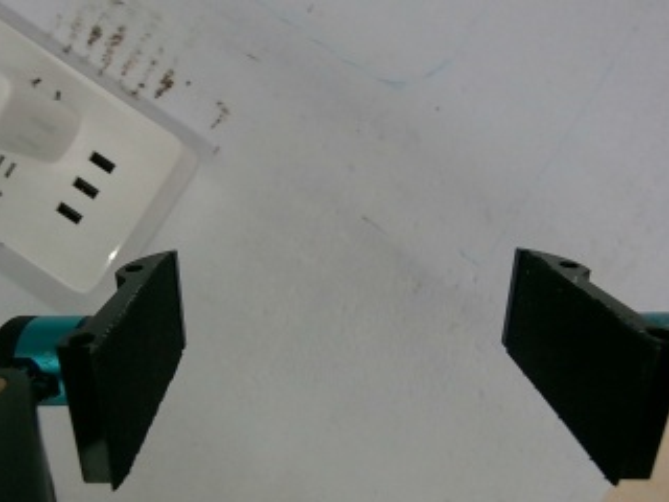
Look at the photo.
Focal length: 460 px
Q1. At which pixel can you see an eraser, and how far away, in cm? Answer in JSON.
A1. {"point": null, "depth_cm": null}

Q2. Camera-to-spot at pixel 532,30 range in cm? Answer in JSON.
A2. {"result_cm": 24.0}

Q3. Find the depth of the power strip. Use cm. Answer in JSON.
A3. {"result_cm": 19.7}

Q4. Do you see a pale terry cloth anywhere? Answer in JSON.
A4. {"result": false}

